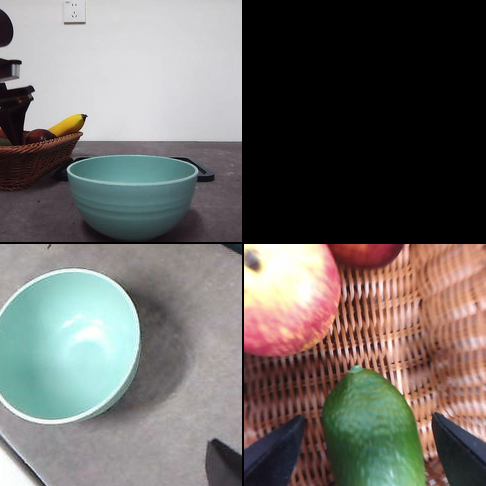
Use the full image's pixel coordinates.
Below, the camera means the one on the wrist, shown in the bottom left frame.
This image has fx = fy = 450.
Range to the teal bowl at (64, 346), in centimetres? Approx. 38.5 centimetres.
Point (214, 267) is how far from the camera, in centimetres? Approx. 37.3 centimetres.
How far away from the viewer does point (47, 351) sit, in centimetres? Approx. 38.3 centimetres.
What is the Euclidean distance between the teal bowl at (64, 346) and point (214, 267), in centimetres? Approx. 14.0 centimetres.
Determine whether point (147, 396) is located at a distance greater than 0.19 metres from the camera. Yep.
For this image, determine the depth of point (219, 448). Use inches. Approx. 4.6 inches.
